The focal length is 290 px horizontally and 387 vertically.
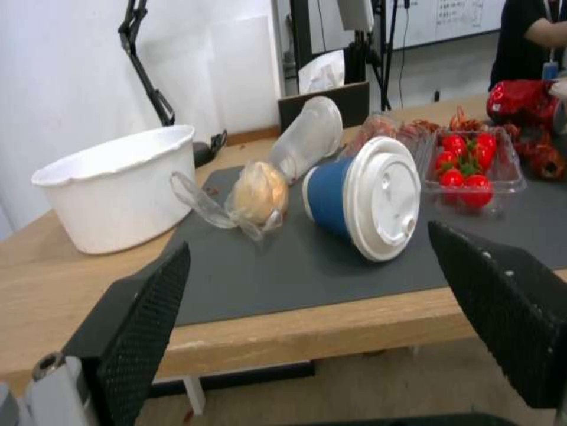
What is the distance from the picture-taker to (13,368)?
0.26m

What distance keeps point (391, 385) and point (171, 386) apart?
33.89 inches

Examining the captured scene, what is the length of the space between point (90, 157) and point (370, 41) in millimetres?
1853

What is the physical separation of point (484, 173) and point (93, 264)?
534mm

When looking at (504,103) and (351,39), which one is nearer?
(504,103)

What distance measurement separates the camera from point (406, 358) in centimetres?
112.5

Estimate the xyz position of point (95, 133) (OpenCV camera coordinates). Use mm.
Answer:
(-549, -185, 841)

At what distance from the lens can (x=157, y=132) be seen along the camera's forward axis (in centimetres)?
54.0

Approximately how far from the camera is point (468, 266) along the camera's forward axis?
94 mm

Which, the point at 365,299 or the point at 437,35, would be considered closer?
the point at 365,299

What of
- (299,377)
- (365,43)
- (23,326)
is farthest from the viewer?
(365,43)

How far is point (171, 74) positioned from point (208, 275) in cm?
63.0

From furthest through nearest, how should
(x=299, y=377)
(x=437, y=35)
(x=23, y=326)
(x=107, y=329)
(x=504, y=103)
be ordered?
1. (x=437, y=35)
2. (x=299, y=377)
3. (x=504, y=103)
4. (x=23, y=326)
5. (x=107, y=329)

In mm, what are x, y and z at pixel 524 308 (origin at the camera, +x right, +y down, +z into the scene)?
(60, 17, 71)

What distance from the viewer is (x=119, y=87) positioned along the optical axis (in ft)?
2.63

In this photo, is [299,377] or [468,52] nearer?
[299,377]

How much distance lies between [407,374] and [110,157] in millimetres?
1090

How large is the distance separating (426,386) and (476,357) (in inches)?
9.33

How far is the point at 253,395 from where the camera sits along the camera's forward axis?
1.12 meters

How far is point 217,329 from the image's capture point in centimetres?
25.0

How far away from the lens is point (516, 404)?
935 millimetres

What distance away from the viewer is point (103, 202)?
1.189ft

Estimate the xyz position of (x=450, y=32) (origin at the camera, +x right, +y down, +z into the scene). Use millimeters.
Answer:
(1377, -1132, 2335)
